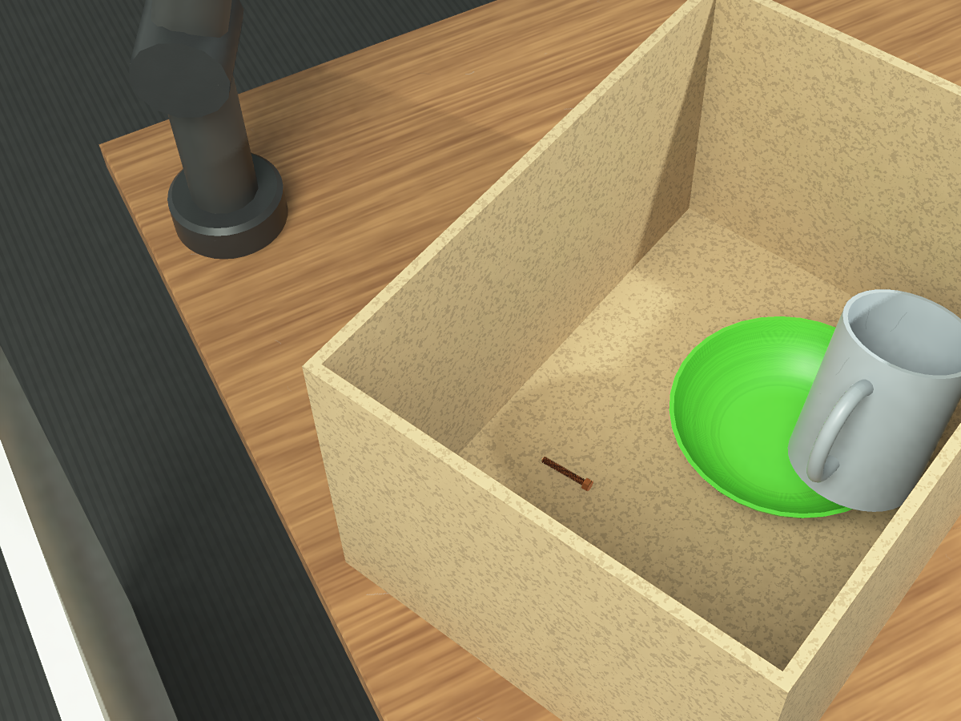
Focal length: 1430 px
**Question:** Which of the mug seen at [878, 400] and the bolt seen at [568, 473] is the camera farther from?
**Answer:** the bolt

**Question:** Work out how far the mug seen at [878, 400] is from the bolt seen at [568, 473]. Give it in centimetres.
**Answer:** 22.4 cm

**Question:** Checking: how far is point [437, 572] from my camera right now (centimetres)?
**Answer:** 84.0 cm

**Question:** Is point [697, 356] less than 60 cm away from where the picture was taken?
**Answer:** no

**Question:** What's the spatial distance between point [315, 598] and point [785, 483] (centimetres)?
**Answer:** 89.4 cm

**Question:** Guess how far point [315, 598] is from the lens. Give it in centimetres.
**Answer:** 172.9 cm

